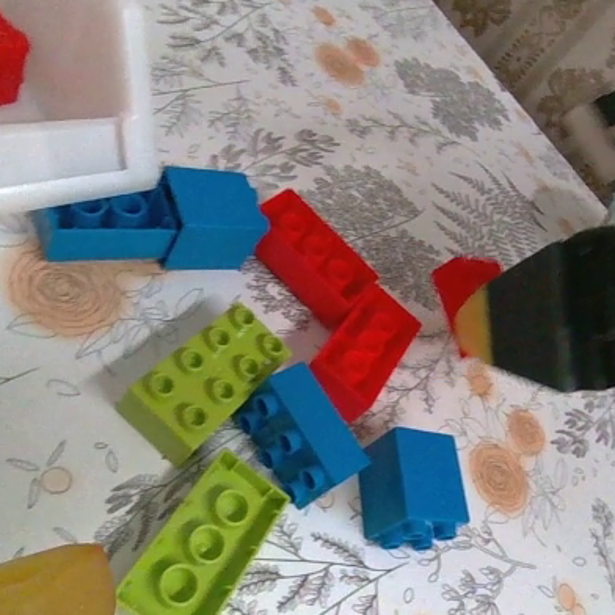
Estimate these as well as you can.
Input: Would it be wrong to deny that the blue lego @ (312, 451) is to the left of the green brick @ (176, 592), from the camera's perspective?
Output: No.
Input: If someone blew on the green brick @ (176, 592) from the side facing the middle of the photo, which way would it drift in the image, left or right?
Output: Left.
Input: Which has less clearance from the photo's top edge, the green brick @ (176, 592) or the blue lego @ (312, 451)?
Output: The blue lego.
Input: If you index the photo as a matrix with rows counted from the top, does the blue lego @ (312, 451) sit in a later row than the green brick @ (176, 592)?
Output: No.
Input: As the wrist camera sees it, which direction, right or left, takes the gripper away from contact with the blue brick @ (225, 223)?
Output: Right.
